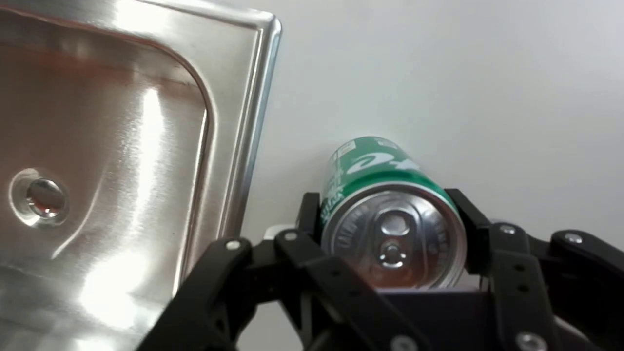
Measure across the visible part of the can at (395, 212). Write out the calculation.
Real span ≈ 5.2 cm
Opposite edges: (321, 211), (458, 213)
Span in pixels = √((458 - 321)² + (213 - 211)²) = 137 px
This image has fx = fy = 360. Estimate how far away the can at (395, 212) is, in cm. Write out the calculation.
Distance from the camera = focal length × real span / span in pixels = 360 × 5.2 / 137 = 13.7 cm
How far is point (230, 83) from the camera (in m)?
0.22
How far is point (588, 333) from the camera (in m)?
0.11
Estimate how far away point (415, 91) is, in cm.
22.5
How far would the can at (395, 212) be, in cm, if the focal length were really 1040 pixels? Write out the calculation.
Distance from the camera = focal length × real span / span in pixels = 1040 × 5.2 / 137 = 39.5 cm
